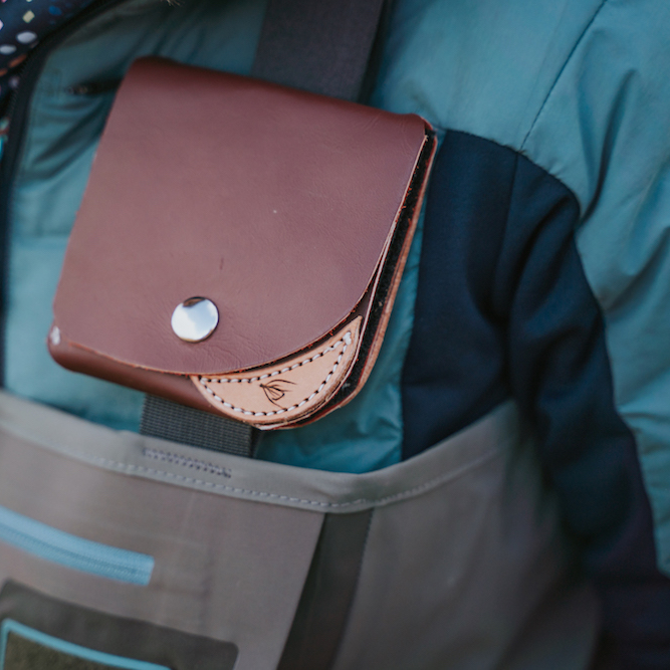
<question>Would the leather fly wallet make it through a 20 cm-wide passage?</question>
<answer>yep</answer>
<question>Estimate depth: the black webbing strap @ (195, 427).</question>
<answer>26.8 cm</answer>
